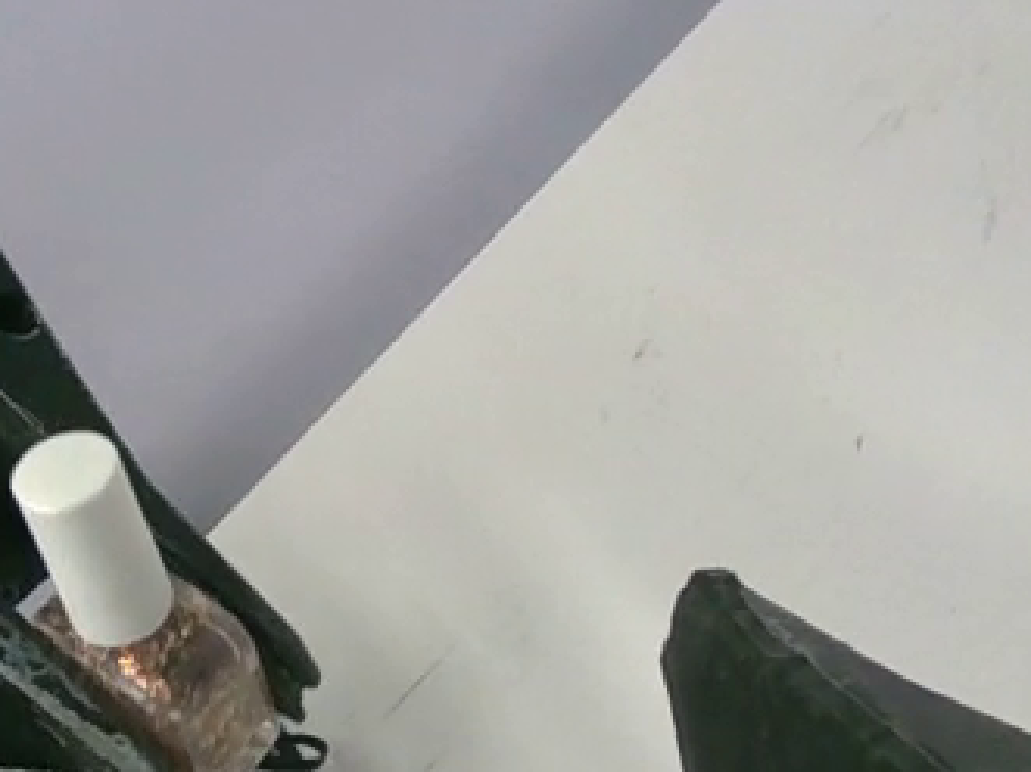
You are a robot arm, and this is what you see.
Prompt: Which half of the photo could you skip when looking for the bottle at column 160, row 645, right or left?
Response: Right

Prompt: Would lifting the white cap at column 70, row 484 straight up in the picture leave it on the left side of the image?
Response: Yes

